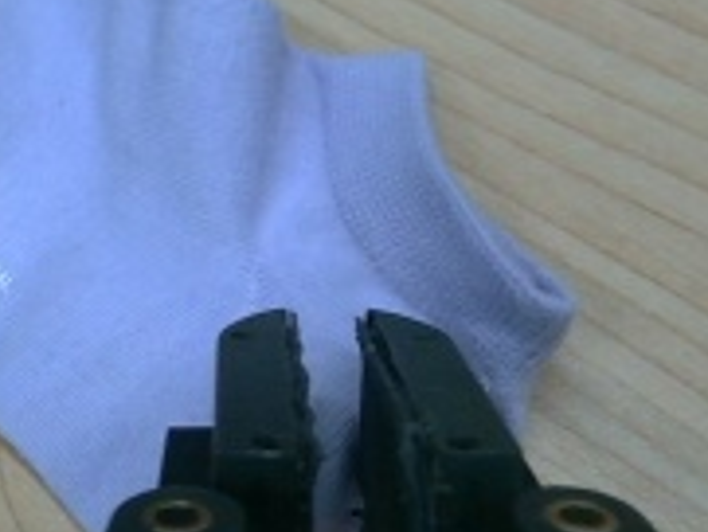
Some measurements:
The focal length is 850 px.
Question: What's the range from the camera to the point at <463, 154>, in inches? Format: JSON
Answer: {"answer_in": 5.6}

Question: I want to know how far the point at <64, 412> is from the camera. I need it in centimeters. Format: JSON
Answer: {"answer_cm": 12.0}

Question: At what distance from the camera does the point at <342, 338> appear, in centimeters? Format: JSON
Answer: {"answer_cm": 10.3}

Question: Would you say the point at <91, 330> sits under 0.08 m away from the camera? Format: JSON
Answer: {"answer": false}

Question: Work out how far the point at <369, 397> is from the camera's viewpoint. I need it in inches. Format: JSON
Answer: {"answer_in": 3.6}

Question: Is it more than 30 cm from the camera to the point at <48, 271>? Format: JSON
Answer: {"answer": false}

